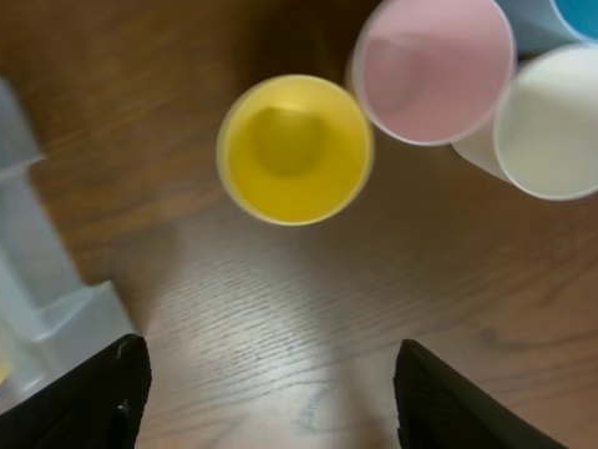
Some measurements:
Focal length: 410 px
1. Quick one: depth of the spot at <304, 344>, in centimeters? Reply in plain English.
Maybe 33.0 cm.
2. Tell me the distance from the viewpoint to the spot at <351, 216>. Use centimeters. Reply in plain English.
I'd say 30.5 cm.
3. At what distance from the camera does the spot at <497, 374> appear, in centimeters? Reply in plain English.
The camera is 35.1 cm from the spot at <497, 374>.
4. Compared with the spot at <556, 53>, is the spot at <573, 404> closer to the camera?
No
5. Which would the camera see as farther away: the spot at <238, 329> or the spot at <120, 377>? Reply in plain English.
The spot at <238, 329> is the more distant one.
